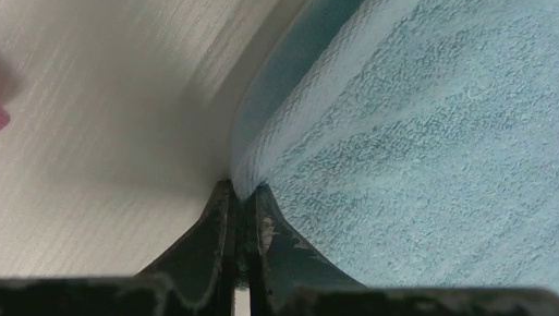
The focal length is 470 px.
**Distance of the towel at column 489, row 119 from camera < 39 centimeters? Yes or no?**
Yes.

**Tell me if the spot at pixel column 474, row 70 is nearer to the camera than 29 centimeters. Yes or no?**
Yes.

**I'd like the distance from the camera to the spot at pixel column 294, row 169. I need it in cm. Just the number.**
15.1

